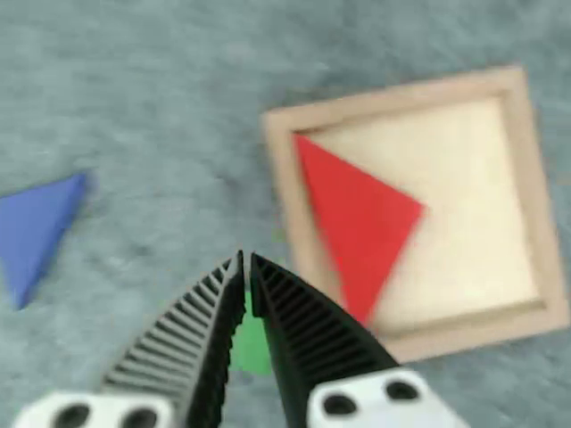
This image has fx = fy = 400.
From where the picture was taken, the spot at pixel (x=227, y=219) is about 7.7 inches away.
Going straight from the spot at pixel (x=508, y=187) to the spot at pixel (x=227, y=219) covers 5.1 inches.
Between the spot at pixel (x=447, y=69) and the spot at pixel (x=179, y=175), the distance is 5.3 inches.
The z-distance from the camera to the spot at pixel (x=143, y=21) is 7.6 inches.
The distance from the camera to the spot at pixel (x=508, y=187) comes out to 7.2 inches.
